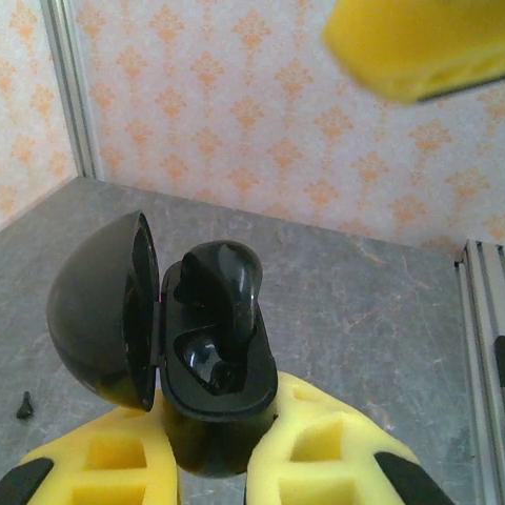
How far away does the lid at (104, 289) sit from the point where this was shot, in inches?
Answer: 2.6 inches
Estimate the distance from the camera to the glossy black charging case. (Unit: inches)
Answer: 2.3 inches
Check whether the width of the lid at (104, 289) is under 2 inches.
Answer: yes
